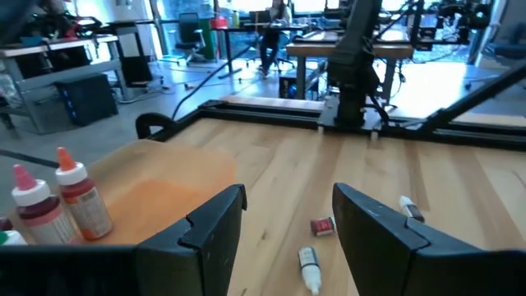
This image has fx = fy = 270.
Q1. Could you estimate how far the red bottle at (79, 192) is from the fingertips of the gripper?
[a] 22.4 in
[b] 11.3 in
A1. b

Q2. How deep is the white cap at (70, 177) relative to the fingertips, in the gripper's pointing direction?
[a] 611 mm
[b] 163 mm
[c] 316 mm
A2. b

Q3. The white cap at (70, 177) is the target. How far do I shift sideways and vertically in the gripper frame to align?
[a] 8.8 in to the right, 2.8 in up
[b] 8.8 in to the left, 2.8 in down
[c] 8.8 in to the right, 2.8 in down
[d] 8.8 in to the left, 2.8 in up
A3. b

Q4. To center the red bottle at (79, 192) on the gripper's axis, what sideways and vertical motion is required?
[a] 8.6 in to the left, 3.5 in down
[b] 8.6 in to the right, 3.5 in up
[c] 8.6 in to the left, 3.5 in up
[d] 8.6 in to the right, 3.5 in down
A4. a

